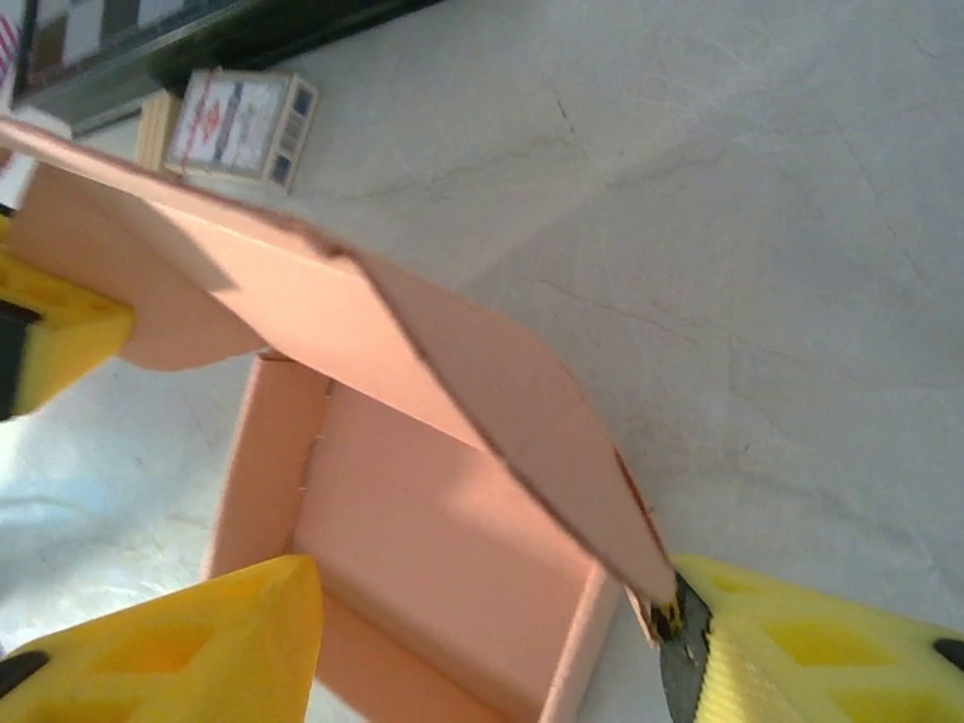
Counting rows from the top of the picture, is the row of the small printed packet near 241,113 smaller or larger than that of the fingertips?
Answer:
smaller
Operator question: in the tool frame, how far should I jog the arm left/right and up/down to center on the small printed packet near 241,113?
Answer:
12.9 centimetres to the left, then 5.3 centimetres up
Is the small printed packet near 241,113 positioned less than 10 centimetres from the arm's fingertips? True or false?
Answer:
false
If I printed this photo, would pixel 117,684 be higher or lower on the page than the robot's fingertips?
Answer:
lower
